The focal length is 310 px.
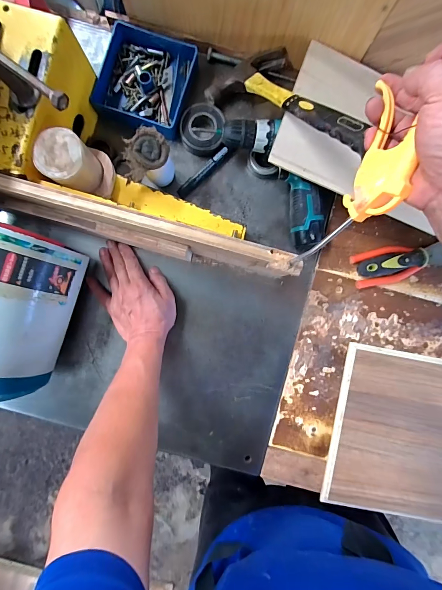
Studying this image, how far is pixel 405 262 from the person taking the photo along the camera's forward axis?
502 millimetres

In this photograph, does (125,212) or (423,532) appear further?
(423,532)

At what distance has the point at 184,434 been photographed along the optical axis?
0.530m

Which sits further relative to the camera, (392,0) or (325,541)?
(325,541)

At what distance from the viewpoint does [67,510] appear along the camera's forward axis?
258mm

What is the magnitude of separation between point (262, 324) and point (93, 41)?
1.845 feet

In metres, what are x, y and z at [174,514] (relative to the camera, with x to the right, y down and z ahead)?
(-0.201, 0.956, 1.348)

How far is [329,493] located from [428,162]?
52.1cm

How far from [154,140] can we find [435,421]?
2.086 ft

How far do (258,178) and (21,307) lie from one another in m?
0.408

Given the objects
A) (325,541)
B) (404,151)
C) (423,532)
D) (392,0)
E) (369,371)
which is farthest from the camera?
(423,532)

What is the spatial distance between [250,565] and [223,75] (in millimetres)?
666

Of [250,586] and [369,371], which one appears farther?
[369,371]

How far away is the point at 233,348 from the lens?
522mm

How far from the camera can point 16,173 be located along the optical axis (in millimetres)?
389

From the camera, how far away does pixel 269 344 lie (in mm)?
526

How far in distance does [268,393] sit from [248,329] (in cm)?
11.5

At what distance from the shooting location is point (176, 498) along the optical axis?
1339 millimetres

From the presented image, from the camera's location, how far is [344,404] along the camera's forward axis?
0.519 m

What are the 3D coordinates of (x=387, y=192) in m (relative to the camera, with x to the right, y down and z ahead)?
(0.146, -0.090, 0.271)

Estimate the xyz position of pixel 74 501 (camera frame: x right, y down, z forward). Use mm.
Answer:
(-124, 174, 262)

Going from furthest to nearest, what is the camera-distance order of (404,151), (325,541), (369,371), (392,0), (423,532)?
(423,532) → (369,371) → (325,541) → (392,0) → (404,151)

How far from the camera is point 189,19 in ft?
1.553
